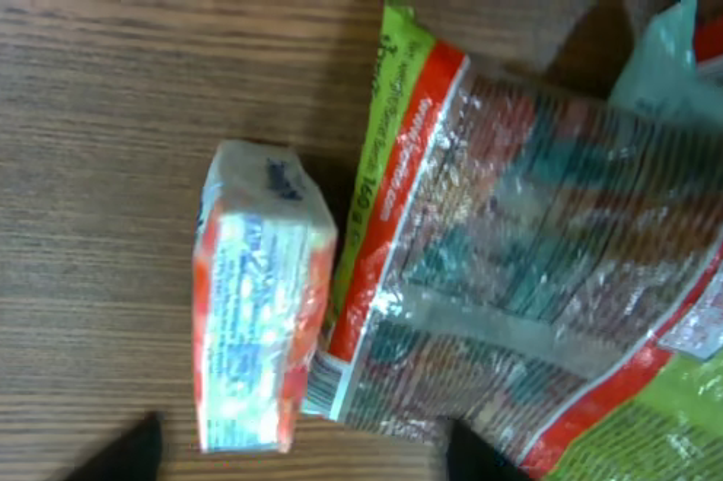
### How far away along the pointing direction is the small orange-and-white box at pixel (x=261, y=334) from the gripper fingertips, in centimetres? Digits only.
2.1

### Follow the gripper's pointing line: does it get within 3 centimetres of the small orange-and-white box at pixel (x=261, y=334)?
yes

